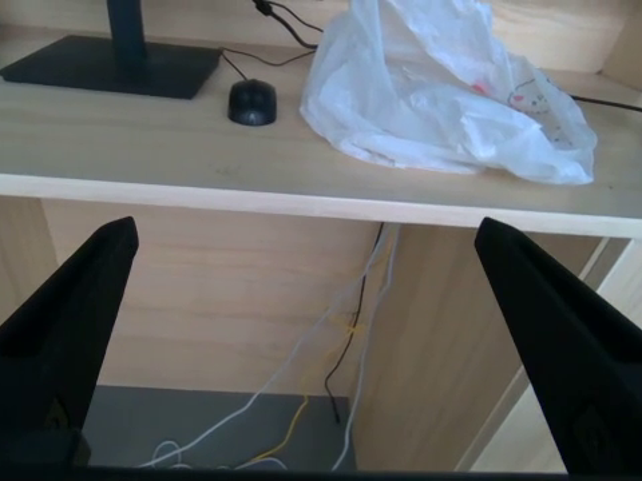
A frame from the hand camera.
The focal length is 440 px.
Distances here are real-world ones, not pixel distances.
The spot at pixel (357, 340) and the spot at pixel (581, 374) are 97.3 centimetres apart.
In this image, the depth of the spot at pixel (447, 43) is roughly 53.7 centimetres.
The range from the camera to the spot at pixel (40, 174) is 29.6 centimetres.
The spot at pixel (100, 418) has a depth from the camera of 98.7 centimetres.
